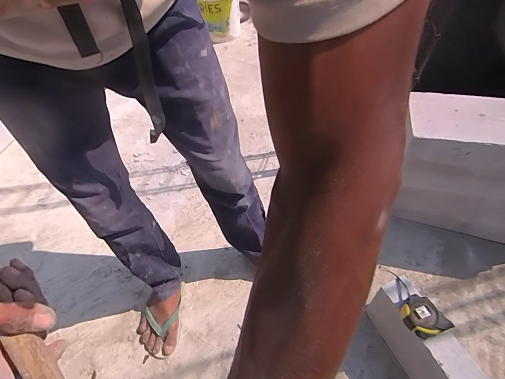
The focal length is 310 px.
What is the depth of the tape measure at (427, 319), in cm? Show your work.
Edge pixels: (406, 298), (441, 333)
Physical size ≈ 11.2 cm
Apparent size = sqrt((441 - 406)^2 + (333 - 298)^2) = 49 px
Distance from the camera = focal length * physical size / apparent size = 310 * 11.2 / 49 = 70.9 cm
